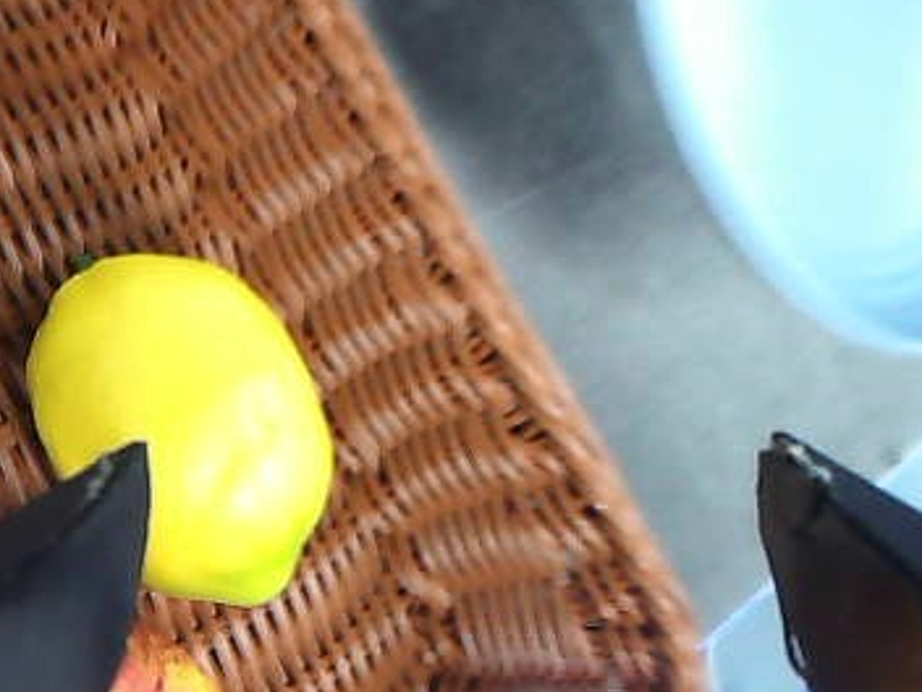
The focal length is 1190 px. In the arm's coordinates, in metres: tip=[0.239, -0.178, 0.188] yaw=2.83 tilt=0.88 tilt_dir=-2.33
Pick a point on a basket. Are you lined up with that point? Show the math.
Basket: at (388, 289)
Going straight down, the gripper lands at: (115, 622)
Gap right in the picture ≈ 0.051 m
Gap up in the picture ≈ 0.077 m
Picture right, in the arm's axes = (cos(yaw), sin(yaw)) = (cos(2.83), sin(2.83)) = (-0.952, 0.307)
Picture up, in the arm's axes = (-sin(yaw), cos(yaw)) = (-0.307, -0.952)
Move = gap right × picture right + gap up × picture up = 0.051 × (-0.952, 0.307) + 0.077 × (-0.307, -0.952) = (-0.072, -0.058) m
Goal = tip + move = (0.239, -0.178) + (-0.072, -0.058) = (0.167, -0.236) m
Length of the move = √((-0.072)² + (-0.058)²) = 0.092 m
Lined up (within 0.02 m)? 0.092 ≥ 0.02, so no
